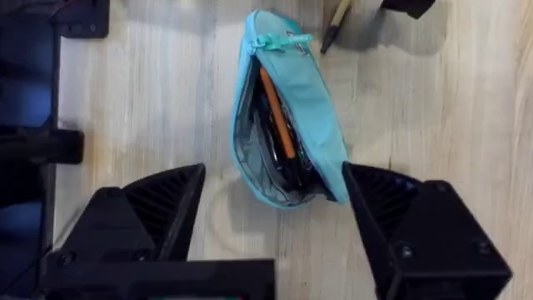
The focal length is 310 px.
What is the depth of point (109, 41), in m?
0.415
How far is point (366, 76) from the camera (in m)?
0.376
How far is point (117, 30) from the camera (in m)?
0.413
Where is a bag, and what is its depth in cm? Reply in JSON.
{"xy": [275, 49], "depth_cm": 30.4}
